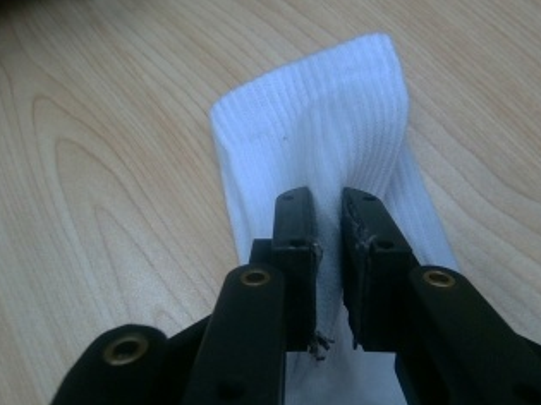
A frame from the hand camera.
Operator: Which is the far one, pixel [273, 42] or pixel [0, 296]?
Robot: Pixel [273, 42].
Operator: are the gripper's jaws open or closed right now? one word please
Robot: closed
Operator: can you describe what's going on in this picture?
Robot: a black robot gripper is reaching in from the bottom of the view, with its two fingers pinching a fold of a white ribbed sock. the sock is lying on a light wood-grain surface. nothing else is on the part of the surface that's visible.
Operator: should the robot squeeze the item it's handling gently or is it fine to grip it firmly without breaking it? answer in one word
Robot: firmly
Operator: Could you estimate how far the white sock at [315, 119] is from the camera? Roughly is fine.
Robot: 12cm.
